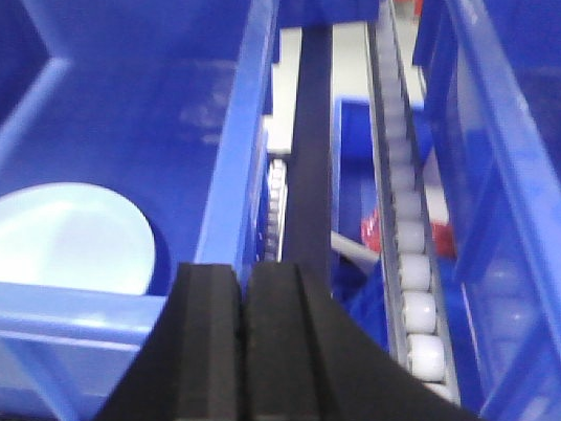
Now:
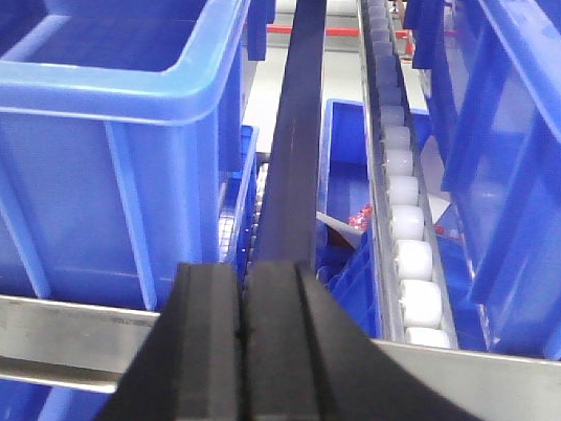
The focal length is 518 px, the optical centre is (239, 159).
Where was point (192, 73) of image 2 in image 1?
hidden
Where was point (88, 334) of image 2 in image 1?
out of view
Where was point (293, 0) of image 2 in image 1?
[299, 33]
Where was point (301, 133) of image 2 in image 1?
[316, 217]
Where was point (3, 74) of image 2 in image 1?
[27, 305]
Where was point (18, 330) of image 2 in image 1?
out of view
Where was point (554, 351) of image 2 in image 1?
out of view
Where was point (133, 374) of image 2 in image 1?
on the gripper
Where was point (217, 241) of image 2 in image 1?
hidden
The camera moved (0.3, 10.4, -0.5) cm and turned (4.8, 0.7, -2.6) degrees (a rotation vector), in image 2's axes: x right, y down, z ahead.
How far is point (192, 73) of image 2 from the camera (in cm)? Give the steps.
In image 1: hidden, so can't triangulate
Estimated depth ≈ 20.9 cm
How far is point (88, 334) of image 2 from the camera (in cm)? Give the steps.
In image 1: out of view, so can't triangulate
Estimated depth ≈ 32.3 cm
